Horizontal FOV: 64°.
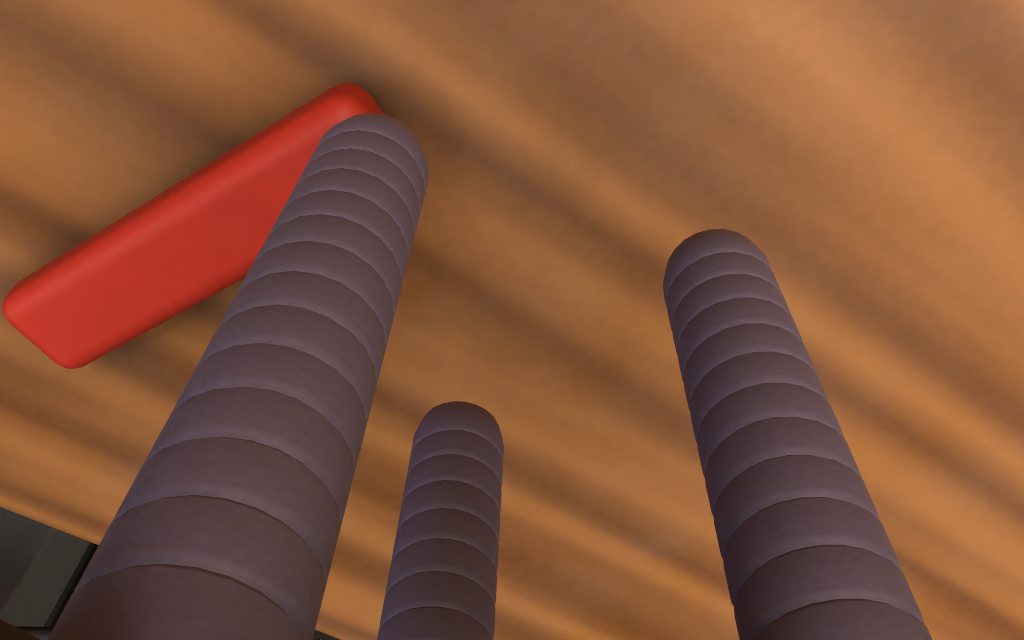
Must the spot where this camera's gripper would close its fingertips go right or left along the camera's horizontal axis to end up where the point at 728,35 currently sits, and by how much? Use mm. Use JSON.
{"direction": "right", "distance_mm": 38}

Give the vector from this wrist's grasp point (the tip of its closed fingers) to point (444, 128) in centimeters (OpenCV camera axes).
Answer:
(-1.4, -3.1, 1.7)

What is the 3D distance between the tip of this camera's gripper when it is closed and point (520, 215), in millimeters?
32

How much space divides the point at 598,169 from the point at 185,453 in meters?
0.116

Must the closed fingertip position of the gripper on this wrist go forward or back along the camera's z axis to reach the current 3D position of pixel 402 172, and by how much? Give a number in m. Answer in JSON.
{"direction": "back", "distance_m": 0.033}

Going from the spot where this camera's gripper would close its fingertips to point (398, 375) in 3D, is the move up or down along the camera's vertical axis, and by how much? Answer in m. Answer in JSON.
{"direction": "down", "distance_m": 0.020}

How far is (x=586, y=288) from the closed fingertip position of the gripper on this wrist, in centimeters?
4.1

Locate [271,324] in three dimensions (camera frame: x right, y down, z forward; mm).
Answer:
(-22, 0, 75)

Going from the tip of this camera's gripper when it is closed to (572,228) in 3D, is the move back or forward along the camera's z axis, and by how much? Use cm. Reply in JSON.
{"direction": "forward", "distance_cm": 2.9}

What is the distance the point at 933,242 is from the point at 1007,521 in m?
0.096

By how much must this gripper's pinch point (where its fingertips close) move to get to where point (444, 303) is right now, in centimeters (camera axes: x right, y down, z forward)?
(-1.6, 0.3, 4.1)

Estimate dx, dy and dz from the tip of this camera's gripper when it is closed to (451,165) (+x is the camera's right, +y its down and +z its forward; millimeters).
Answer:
(-13, -24, 22)

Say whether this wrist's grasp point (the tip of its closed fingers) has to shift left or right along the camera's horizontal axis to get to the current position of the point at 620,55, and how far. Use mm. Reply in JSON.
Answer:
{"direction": "right", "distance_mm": 19}

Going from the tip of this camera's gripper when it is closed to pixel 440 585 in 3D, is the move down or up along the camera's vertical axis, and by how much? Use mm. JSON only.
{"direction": "down", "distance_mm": 44}

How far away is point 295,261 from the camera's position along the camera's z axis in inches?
3.29

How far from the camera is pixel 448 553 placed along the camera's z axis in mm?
122

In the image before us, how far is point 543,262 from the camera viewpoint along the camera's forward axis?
0.574ft

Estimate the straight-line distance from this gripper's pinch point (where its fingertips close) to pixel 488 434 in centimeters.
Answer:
2.8

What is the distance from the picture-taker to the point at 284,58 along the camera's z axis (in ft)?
0.495

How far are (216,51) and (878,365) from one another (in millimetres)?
156
